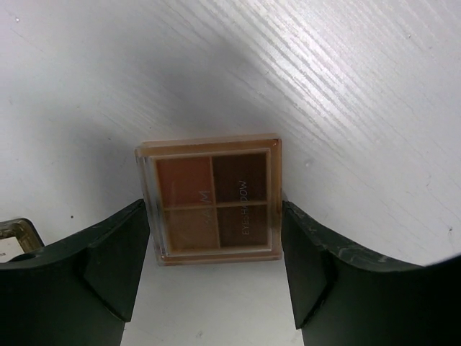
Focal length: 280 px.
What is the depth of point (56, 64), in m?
0.124
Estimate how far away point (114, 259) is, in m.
0.101
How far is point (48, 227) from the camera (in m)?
0.157
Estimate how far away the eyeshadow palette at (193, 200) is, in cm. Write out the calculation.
True span ~ 6.8 cm
Edges: (146, 203), (280, 196)
Span in the image = sqrt((280 - 146)**2 + (203 - 196)**2) = 134 px
Distance from the camera = focal length * true span / span in the image = 280 * 6.8 / 134 = 14.2 cm
